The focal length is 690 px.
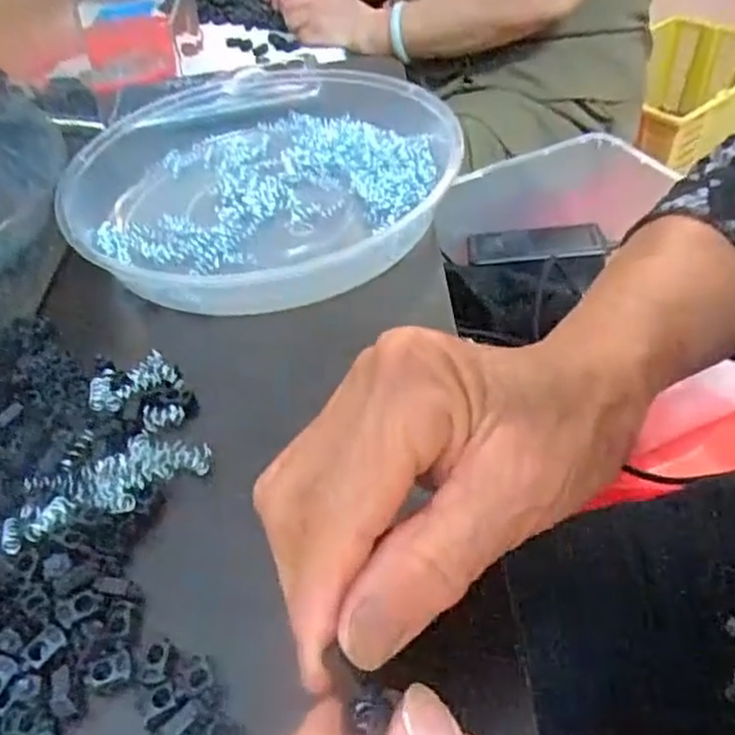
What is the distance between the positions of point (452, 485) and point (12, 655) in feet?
0.534

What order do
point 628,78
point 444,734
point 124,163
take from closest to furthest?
point 444,734
point 124,163
point 628,78

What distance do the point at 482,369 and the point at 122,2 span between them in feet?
3.625

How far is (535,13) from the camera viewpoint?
0.772 m

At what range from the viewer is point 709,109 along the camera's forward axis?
1.487 meters

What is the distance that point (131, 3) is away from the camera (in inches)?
40.58

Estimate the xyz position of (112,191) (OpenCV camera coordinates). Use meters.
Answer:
(-0.184, -0.127, 0.487)

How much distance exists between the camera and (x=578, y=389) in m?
0.186

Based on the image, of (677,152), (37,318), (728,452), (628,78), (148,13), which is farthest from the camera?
(677,152)

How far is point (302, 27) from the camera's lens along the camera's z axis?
2.924 ft

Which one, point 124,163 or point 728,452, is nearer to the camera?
point 124,163

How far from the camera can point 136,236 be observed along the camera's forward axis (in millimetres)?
405

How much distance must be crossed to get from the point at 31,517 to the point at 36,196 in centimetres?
20.6

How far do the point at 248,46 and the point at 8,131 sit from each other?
59.5 centimetres

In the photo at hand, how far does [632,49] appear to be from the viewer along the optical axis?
0.865 metres

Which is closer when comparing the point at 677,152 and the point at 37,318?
the point at 37,318

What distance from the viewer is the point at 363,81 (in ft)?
1.558

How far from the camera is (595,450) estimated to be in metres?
0.183

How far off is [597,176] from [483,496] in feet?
2.091

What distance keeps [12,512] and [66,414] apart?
0.175 ft

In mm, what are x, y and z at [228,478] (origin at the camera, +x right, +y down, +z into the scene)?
(-60, 48, 293)

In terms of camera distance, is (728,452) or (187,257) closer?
(187,257)

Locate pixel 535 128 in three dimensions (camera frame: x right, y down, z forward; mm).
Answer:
(210, -299, 863)
